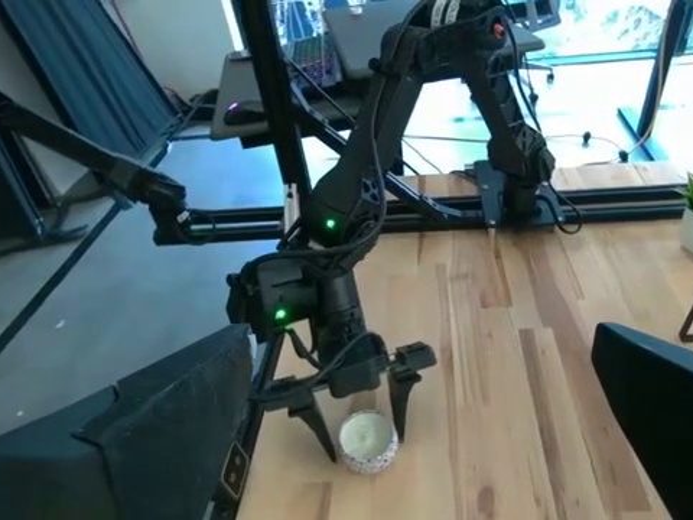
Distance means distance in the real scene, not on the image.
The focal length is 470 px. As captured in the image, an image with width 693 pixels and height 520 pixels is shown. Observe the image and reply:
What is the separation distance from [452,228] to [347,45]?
0.67 metres

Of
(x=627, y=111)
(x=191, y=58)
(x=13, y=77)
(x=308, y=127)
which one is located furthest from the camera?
(x=191, y=58)

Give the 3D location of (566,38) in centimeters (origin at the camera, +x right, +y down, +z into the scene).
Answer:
(165.9, -167.1, 335.4)

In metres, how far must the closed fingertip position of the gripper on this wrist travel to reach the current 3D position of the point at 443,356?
0.51

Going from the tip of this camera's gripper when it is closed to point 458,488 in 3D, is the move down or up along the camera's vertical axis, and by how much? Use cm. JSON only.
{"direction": "down", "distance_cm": 21.4}

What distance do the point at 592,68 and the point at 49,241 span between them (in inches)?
148.79

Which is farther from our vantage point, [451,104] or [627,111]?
[451,104]

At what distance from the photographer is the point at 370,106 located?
1.534 ft

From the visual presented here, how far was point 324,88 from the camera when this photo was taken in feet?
3.72

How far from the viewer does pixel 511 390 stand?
1.763 feet

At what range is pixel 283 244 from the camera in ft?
1.61

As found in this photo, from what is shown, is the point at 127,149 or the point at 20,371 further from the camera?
the point at 127,149

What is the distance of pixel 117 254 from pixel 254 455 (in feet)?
7.12

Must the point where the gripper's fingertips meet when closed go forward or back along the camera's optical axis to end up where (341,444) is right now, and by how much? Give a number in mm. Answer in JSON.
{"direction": "forward", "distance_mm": 382}

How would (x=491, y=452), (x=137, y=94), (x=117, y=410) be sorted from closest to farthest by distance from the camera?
(x=117, y=410) → (x=491, y=452) → (x=137, y=94)

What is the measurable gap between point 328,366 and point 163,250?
2.14 m

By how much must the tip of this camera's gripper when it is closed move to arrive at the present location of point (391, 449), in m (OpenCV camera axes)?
(0.027, 0.178, 0.371)

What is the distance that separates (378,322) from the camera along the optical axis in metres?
0.65

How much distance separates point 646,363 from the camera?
0.273 feet

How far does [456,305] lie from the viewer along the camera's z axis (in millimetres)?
655

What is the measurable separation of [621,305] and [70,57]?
2.95 metres

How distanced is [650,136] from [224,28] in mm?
2925

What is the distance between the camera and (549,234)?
74.2 centimetres

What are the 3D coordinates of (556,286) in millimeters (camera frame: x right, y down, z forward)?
(306, 39, 653)

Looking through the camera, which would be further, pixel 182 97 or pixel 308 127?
pixel 182 97

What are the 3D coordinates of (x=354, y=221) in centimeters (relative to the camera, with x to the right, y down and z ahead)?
(0.9, -3.8, 47.2)

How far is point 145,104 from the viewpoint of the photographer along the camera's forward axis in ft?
10.69
